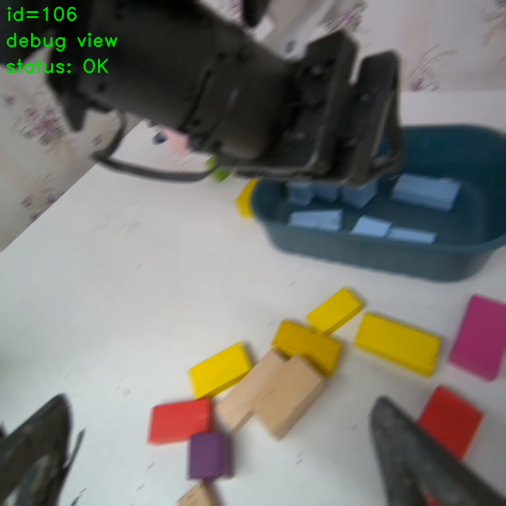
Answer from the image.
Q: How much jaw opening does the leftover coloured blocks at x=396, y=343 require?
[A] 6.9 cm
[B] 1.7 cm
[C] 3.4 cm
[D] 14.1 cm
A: C
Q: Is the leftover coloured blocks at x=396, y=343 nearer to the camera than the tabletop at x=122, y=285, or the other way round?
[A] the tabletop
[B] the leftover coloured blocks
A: B
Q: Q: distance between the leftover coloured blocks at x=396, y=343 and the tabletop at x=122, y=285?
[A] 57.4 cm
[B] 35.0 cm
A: B
